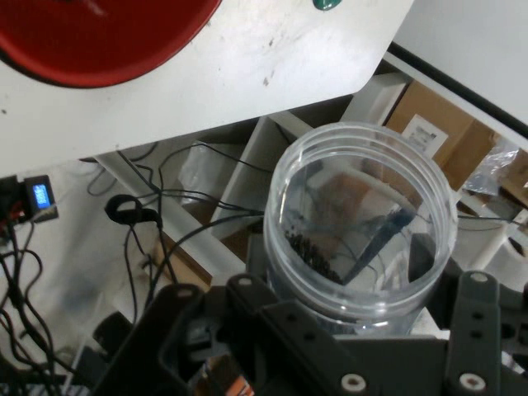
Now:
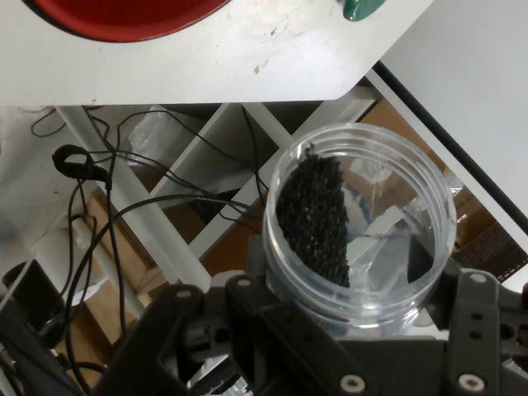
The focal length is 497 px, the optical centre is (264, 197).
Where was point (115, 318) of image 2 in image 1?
hidden
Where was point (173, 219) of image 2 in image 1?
[236, 246]
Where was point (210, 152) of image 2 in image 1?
[256, 174]
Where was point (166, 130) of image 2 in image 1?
[211, 163]
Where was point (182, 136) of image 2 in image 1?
[227, 165]
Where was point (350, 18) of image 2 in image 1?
[323, 8]
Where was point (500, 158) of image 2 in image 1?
out of view
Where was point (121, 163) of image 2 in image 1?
[169, 201]
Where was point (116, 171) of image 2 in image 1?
[164, 209]
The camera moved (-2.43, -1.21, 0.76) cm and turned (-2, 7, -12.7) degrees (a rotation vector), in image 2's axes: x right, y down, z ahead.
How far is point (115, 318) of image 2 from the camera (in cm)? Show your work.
Match in image 1: hidden, so can't triangulate
Depth ≈ 195.1 cm
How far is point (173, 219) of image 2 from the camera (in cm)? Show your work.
Match in image 1: (236, 246)
Lens distortion: small
Corrected for the turn = (236, 246) rotated by (2, -7, 12.7) degrees = (167, 215)
Disparity in x = 167 − 173 = -6 px, too small to triangulate
Depth ≈ 158.9 cm
